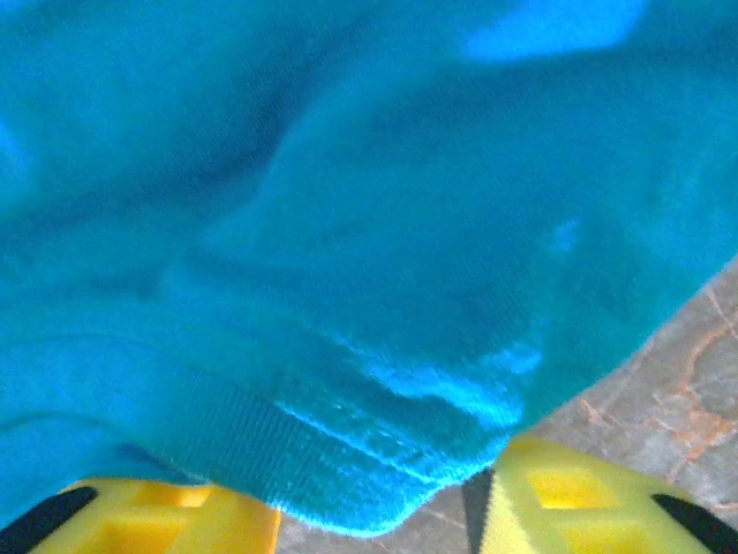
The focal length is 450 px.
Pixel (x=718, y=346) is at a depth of 3.5 inches.
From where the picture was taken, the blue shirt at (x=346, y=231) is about 2.4 inches away.
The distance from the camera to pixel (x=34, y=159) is 2.8 inches.
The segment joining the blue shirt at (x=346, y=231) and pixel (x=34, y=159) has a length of 2.1 inches.
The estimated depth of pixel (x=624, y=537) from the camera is 2.2 inches.
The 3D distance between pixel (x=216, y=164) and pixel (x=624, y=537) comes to 3.1 inches.
